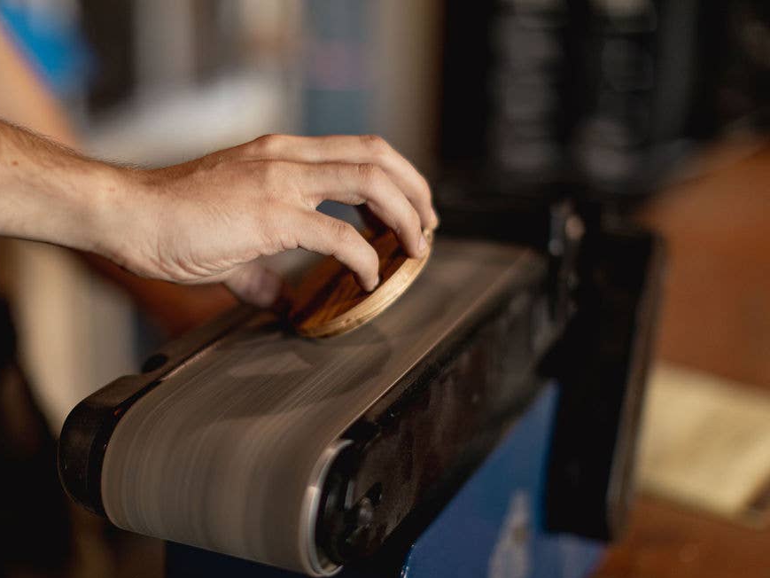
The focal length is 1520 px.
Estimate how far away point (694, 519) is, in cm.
123.0
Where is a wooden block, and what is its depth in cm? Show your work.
Location: (344, 293)
Edge pixels: (291, 324), (431, 244)
Apparent size = sqrt((431 - 291)^2 + (324 - 244)^2) = 161 px
Real size: about 9.9 cm
Depth = focal length * real size / apparent size = 1520 * 9.9 / 161 = 93.5 cm
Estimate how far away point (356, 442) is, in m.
0.810
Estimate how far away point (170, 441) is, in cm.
83.6
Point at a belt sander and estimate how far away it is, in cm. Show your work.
Location: (371, 404)
Edge pixels: (77, 499), (644, 317)
Apparent size = sqrt((644 - 77)^2 + (499 - 317)^2) = 595 px
Real size: about 34.7 cm
Depth = focal length * real size / apparent size = 1520 * 34.7 / 595 = 88.6 cm
